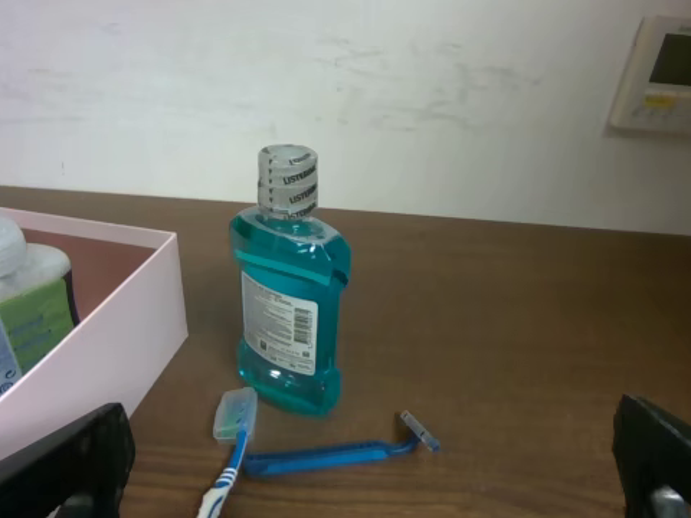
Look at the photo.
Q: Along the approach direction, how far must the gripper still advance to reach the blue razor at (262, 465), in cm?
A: About 12.3 centimeters.
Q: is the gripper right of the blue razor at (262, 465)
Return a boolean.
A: True
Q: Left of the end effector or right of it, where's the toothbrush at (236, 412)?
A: Left.
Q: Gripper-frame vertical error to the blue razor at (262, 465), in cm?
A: Down: 15.1 centimeters.
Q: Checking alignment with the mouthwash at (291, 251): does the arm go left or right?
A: Left.
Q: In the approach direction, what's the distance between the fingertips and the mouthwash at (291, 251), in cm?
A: About 16.0 centimeters.
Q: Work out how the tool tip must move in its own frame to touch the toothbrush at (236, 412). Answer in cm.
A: Left: 7.8 centimeters; down: 14.5 centimeters; forward: 16.0 centimeters.
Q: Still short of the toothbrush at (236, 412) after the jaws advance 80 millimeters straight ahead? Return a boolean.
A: True
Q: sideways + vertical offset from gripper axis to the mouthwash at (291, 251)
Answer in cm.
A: Left: 3.6 centimeters; down: 3.1 centimeters.
